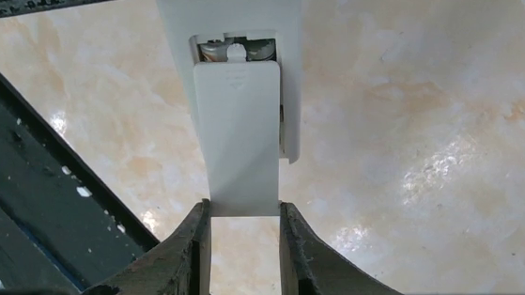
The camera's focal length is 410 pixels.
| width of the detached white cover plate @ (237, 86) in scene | 2.5 cm |
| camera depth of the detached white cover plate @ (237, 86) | 11.8 cm |
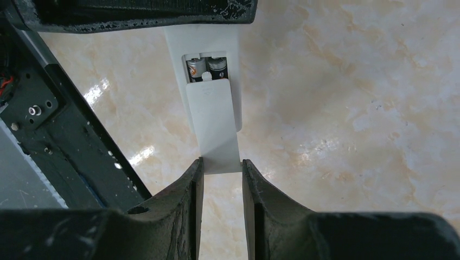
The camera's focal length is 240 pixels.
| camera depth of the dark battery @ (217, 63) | 12.3 cm |
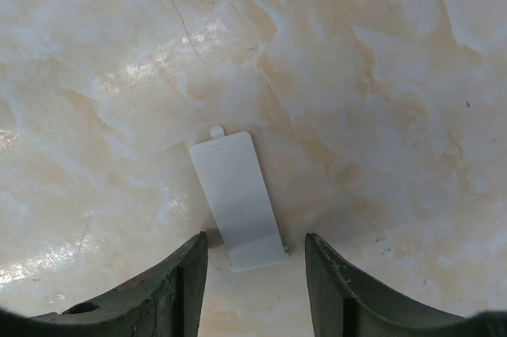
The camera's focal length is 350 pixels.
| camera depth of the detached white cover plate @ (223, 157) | 13.3 cm |
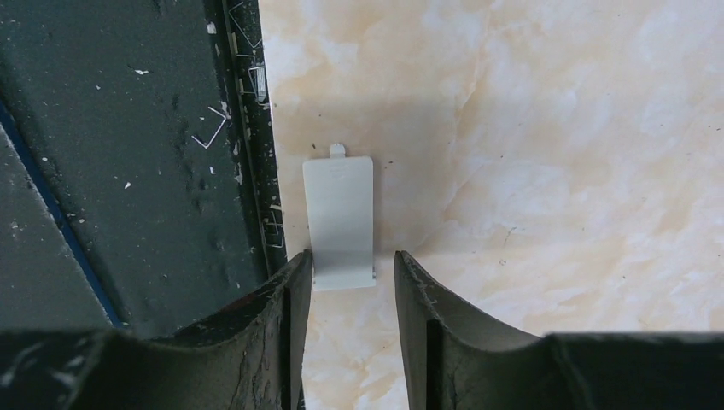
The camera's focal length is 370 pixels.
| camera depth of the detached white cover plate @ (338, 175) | 12.6 cm |
